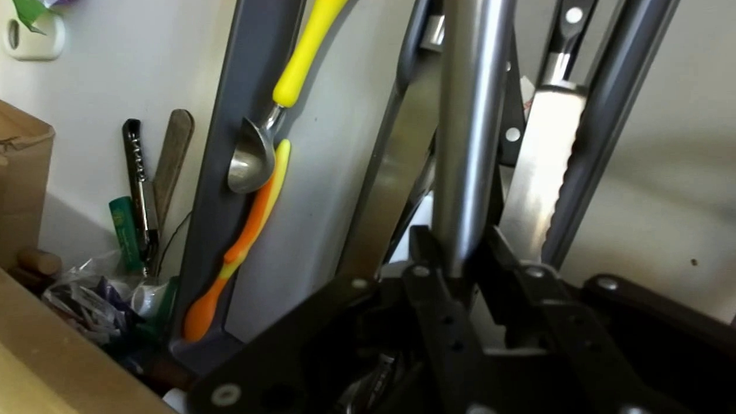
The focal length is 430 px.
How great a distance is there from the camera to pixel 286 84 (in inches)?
11.23

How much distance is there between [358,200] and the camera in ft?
0.98

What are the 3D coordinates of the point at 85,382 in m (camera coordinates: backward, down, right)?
(-0.154, 0.063, -0.101)

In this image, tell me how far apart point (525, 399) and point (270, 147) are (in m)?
0.24

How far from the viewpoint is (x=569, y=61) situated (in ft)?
0.73

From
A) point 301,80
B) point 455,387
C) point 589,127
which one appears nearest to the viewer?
point 455,387

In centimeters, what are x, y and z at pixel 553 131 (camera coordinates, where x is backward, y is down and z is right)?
(-22.7, -4.0, 9.8)

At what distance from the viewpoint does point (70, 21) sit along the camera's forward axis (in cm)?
44.3

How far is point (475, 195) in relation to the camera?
0.15 meters

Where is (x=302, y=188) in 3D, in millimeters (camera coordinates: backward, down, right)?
(-320, -14, -49)

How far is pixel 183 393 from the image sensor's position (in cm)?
36.7

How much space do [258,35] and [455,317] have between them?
0.860ft

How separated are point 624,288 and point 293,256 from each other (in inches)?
9.79

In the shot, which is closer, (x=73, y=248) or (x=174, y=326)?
(x=174, y=326)

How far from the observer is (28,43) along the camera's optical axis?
465mm

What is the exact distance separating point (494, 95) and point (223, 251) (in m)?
0.26

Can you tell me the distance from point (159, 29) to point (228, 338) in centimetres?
27.8

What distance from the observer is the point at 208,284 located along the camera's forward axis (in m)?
0.34

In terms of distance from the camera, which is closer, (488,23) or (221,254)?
(488,23)

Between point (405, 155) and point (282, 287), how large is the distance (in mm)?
152

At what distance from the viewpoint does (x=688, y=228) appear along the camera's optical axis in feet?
0.73

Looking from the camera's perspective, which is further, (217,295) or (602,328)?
(217,295)

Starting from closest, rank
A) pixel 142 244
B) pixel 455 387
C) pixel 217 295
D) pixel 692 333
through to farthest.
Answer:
pixel 455 387 < pixel 692 333 < pixel 217 295 < pixel 142 244
